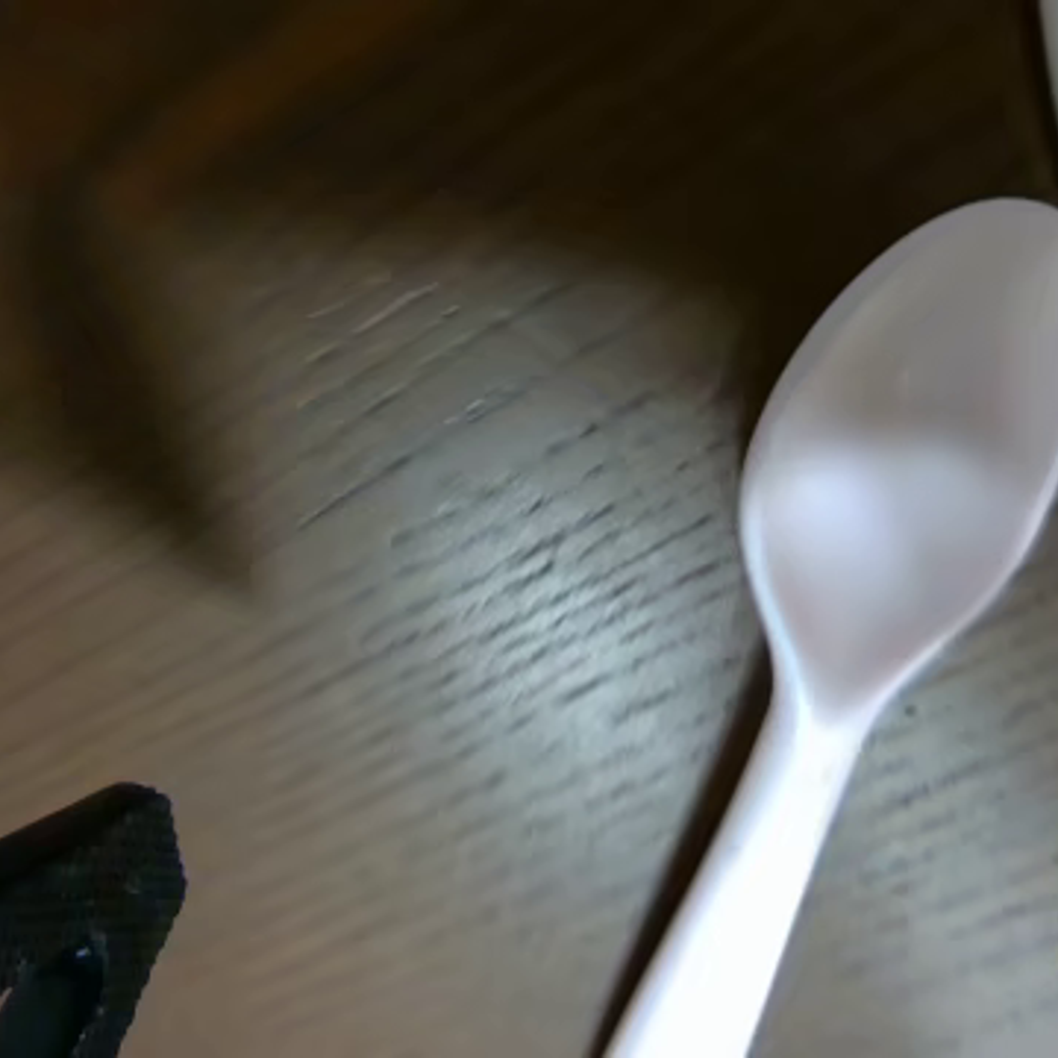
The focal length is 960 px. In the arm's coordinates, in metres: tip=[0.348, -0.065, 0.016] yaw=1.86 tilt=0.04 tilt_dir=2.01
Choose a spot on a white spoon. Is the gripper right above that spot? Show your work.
White spoon: at (924, 415)
Spot straight below the gripper: (608, 704)
Gap right in the image ~ 0.035 m
Gap up in the image ~ 0.040 m
Image right, in the arm's axes = (cos(yaw), sin(yaw)) = (cos(1.86), sin(1.86)) = (-0.285, 0.958)
Image up, in the arm's axes = (-sin(yaw), cos(yaw)) = (-0.958, -0.285)
Move = gap right * image right + gap up * image up = 0.035 * (-0.285, 0.958) + 0.040 * (-0.958, -0.285) = (-0.048, 0.022) m
Goal = tip + move = (0.348, -0.065) + (-0.048, 0.022) = (0.300, -0.043) m
Distance to move = sqrt((-0.048)**2 + 0.022**2) = 0.053 m
Lined up (within 0.02 m)? 0.053 >= 0.02, so no
